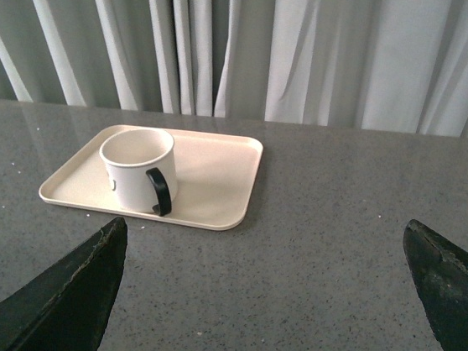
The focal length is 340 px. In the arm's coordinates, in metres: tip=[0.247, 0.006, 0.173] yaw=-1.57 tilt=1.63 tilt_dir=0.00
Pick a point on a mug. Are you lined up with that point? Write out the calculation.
Mug: pixel (143, 182)
Going straight down, the gripper lands: below the image
Offset right in the image: about -0.129 m
Offset up in the image: about 0.276 m
Image right, in the arm's axes = (cos(yaw), sin(yaw)) = (cos(-1.57), sin(-1.57)) = (0.001, -1.000)
Image up, in the arm's axes = (-sin(yaw), cos(yaw)) = (1.000, 0.001)
Move = offset right * image right + offset up * image up = -0.129 * (0.001, -1.000) + 0.276 * (1.000, 0.001) = (0.276, 0.129) m
New position = tip + move = (0.247, 0.006) + (0.276, 0.129) = (0.523, 0.135) m
Distance to move = sqrt(0.276^2 + 0.129^2) = 0.305 m
Lined up (within 0.02 m)? 0.305 >= 0.02, so no
